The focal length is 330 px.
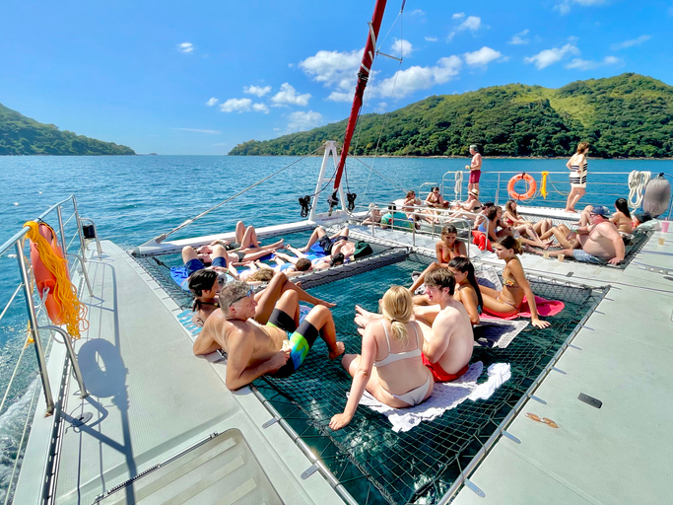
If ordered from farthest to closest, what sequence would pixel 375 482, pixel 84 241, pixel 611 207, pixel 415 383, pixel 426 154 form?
pixel 426 154, pixel 611 207, pixel 84 241, pixel 415 383, pixel 375 482

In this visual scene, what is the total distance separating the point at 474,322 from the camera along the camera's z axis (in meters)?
3.63

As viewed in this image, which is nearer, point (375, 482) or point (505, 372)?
point (375, 482)

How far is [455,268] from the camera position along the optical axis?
339 centimetres

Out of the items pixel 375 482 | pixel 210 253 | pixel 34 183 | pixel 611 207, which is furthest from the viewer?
pixel 34 183

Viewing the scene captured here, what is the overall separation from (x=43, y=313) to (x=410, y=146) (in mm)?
73816

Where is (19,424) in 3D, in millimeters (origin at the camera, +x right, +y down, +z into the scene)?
(-2650, 1439, 2835)

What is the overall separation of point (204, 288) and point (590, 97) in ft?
302

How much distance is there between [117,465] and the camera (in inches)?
77.0

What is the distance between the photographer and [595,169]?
42776 millimetres

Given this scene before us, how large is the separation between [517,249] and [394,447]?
8.79 ft

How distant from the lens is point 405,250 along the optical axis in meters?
6.91

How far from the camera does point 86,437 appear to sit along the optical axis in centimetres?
218

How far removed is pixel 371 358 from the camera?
2326 mm

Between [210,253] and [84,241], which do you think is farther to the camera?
[210,253]

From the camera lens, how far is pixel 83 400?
8.25ft

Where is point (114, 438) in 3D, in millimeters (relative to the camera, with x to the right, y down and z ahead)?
(-1427, 1199, 2164)

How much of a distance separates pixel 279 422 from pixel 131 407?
3.68 ft

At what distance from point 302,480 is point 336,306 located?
9.95 ft

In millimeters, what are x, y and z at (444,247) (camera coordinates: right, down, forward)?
(1632, -81, 4855)

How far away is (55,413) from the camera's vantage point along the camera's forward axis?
233cm

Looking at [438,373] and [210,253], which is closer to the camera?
[438,373]

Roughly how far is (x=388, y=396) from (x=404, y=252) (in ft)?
15.0
